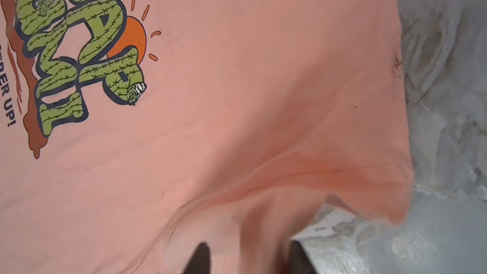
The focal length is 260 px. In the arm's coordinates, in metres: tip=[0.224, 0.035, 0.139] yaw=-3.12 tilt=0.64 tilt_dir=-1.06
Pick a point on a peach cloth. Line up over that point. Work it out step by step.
Peach cloth: pixel (264, 127)
Spot straight below the gripper: (297, 186)
Offset right in the picture ≈ -0.027 m
Offset up in the picture ≈ 0.045 m
Picture right, in the arm's axes = (cos(yaw), sin(yaw)) = (cos(-3.12), sin(-3.12)) = (-1.000, -0.022)
Picture up, in the arm's axes = (-sin(yaw), cos(yaw)) = (0.022, -1.000)
Move = offset right × picture right + offset up × picture up = -0.027 × (-1.000, -0.022) + 0.045 × (0.022, -1.000) = (0.028, -0.044) m
Goal = tip + move = (0.224, 0.035) + (0.028, -0.044) = (0.252, -0.009) m
Length of the move = √(0.028² + (-0.044)²) = 0.052 m
Already lined up (within 0.02 m)? 0.052 ≥ 0.02, so no
